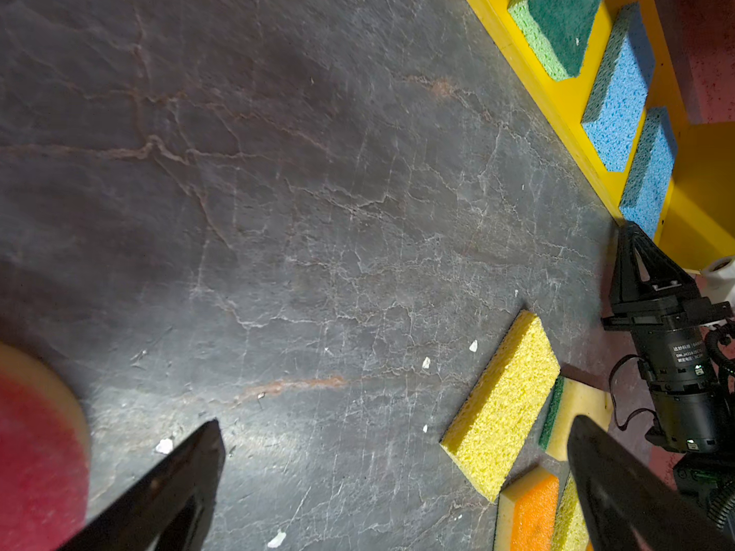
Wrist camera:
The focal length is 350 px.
(1) Sorting by position in the frame with the highest in the image listed first, which of the pale yellow sponge near (484, 437) or the blue sponge near (615, 105) comes first?
Solution: the blue sponge
(2) From the viewpoint of someone looking back toward the camera, is the pale yellow sponge near (484, 437) right of the blue sponge near (615, 105)?
Solution: yes
(3) If this image is rotated 90 degrees clockwise, would the pale yellow sponge near (484, 437) end up below or above the gripper?
Solution: below
